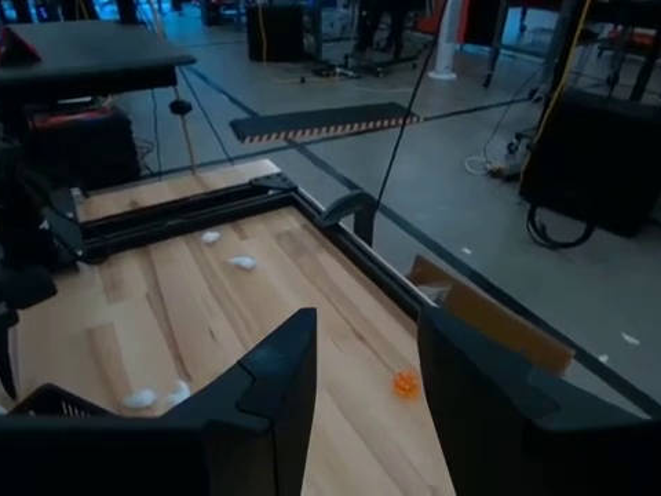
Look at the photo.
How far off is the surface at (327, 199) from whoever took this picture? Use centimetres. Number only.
244
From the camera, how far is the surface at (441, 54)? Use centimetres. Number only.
445
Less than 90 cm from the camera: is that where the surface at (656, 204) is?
No
